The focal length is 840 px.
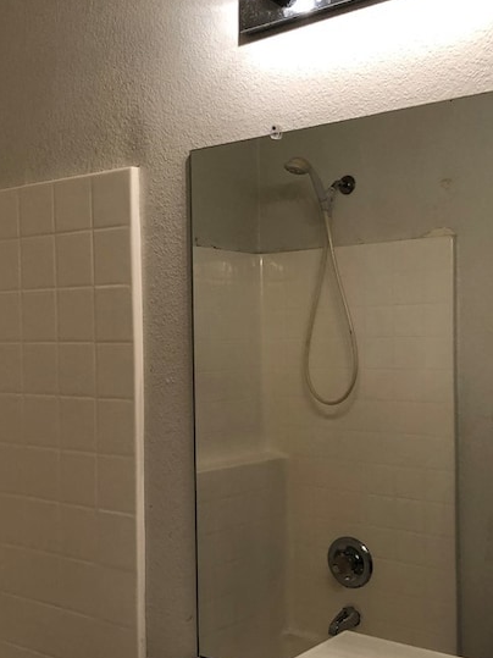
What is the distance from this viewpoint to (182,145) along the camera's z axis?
4.88 ft

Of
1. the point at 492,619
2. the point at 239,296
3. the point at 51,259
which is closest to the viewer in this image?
the point at 492,619

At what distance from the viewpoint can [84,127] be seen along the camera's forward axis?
1642mm

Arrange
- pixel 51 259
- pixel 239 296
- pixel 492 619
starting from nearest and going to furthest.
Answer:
pixel 492 619 → pixel 239 296 → pixel 51 259

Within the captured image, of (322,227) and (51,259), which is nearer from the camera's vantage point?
(322,227)

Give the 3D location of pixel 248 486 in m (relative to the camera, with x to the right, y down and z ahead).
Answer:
(0.00, 0.27, 1.41)

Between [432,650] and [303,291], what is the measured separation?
22.5 inches

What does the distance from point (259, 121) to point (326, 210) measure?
0.20 m

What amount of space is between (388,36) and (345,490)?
0.68 metres

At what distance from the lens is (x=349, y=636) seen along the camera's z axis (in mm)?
1287

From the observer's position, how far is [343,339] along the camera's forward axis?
130 centimetres

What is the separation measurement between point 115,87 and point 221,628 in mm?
1003

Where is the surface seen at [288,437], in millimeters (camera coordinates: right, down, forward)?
(69, 178, 1368)

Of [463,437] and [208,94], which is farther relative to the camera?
[208,94]

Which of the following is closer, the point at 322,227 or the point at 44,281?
the point at 322,227

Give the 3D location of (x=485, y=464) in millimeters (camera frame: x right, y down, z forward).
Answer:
(331, 189, 1171)

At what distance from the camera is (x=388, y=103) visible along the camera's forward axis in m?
1.27

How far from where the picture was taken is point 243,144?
141 centimetres

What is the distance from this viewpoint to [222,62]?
56.4 inches

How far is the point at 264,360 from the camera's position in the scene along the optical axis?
4.57 ft

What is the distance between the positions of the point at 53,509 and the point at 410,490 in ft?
2.54

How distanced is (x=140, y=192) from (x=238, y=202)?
22 centimetres

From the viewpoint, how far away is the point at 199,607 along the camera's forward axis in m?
1.44
